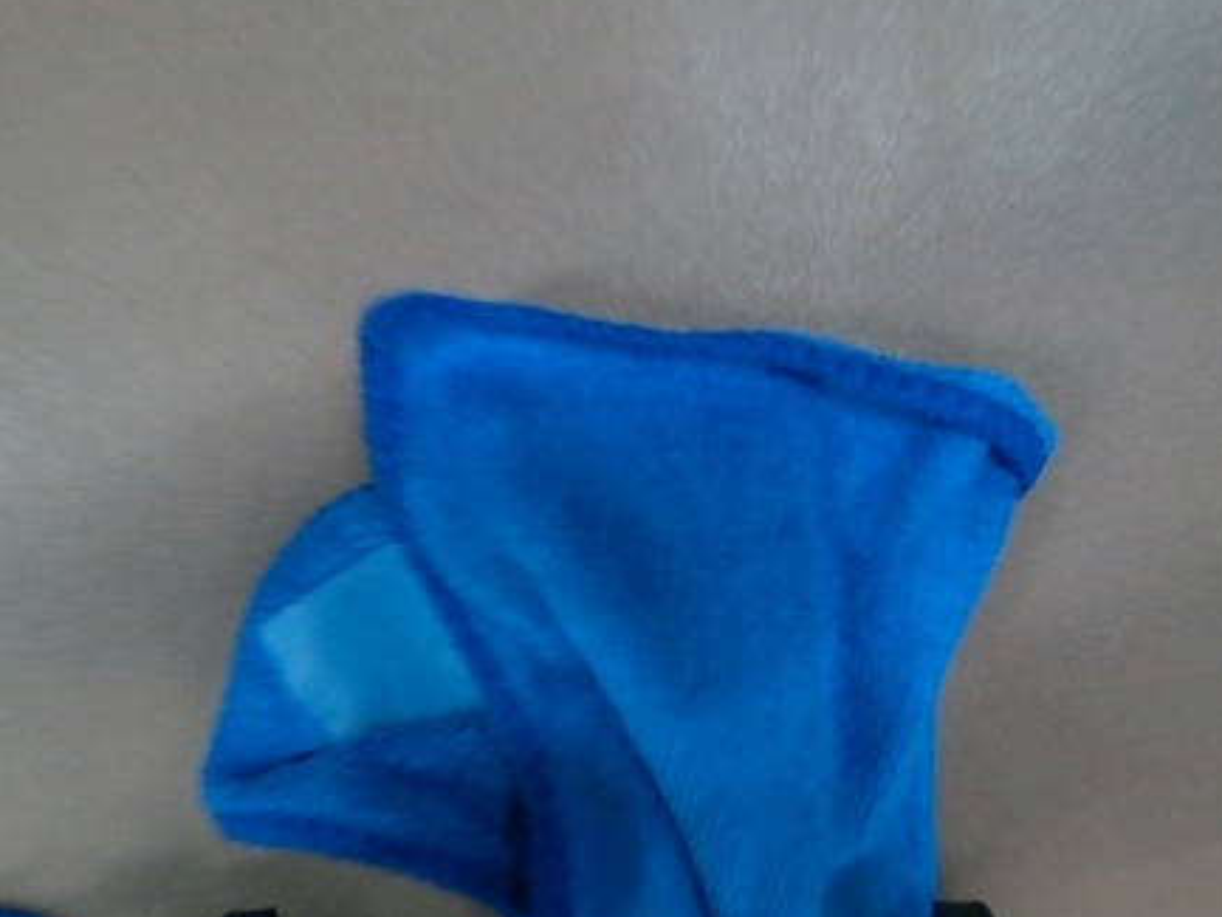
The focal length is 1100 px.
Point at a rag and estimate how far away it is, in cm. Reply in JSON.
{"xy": [675, 667], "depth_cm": 15.8}
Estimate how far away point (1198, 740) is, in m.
0.18
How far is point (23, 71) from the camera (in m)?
0.16
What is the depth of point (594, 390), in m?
0.16
